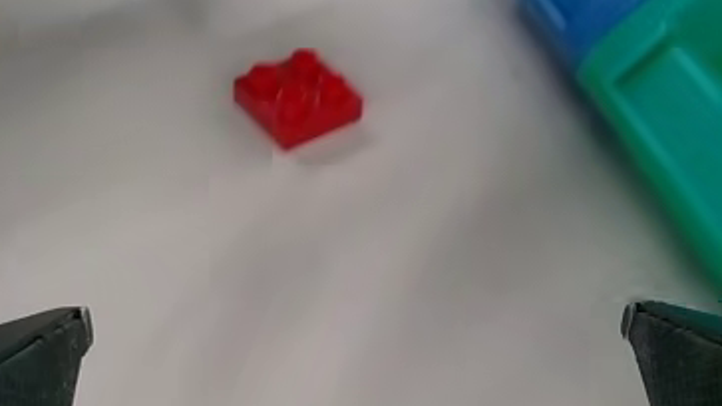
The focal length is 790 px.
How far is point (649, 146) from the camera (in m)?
0.218
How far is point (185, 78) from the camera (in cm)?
28.7
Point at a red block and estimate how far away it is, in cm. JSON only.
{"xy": [299, 100], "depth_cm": 25.8}
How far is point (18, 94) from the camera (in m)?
0.279
